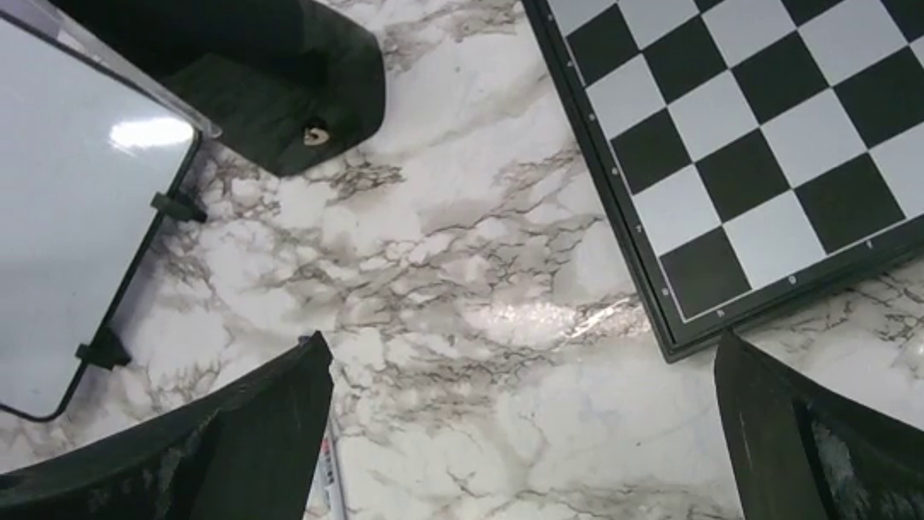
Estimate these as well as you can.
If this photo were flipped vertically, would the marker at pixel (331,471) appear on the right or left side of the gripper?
Left.
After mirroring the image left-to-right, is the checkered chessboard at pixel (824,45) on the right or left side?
Left.
